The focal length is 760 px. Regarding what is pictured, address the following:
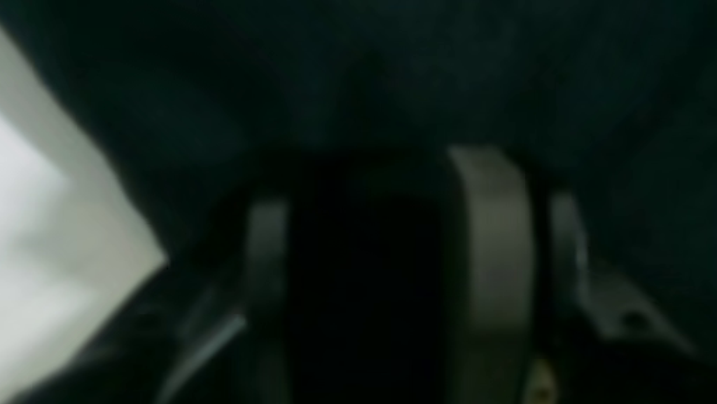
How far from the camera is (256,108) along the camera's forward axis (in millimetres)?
115

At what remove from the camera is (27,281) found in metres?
0.114

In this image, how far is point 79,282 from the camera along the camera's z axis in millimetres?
116

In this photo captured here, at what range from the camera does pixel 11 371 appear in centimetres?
11.3
